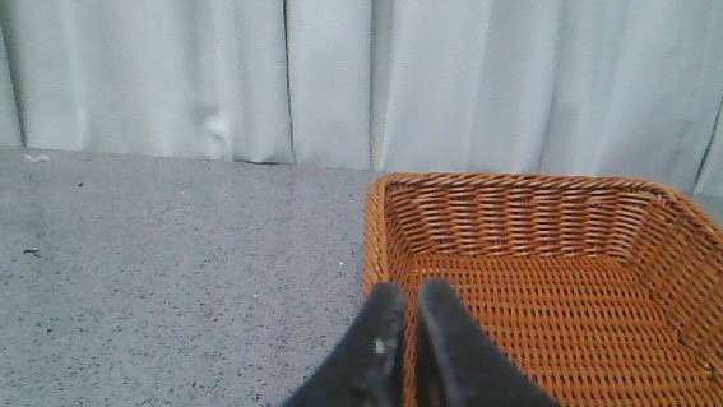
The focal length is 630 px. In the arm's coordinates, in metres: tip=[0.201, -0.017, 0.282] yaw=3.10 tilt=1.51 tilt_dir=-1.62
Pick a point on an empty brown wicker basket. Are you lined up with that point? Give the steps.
Empty brown wicker basket: pixel (714, 266)
Going straight down, the gripper lands at: (406, 356)
Error right in the image ≈ 0.215 m
Error up in the image ≈ 0.256 m
Image right, in the arm's axes = (cos(yaw), sin(yaw)) = (cos(3.10), sin(3.10)) = (-0.999, 0.042)
Image up, in the arm's axes = (-sin(yaw), cos(yaw)) = (-0.042, -0.999)
Move = error right × image right + error up × image up = 0.215 × (-0.999, 0.042) + 0.256 × (-0.042, -0.999) = (-0.226, -0.247) m
Goal = tip + move = (0.201, -0.017) + (-0.226, -0.247) = (-0.025, -0.264) m
Distance to move = √((-0.226)² + (-0.247)²) = 0.335 m
Lined up (within 0.02 m)? 0.335 ≥ 0.02, so no
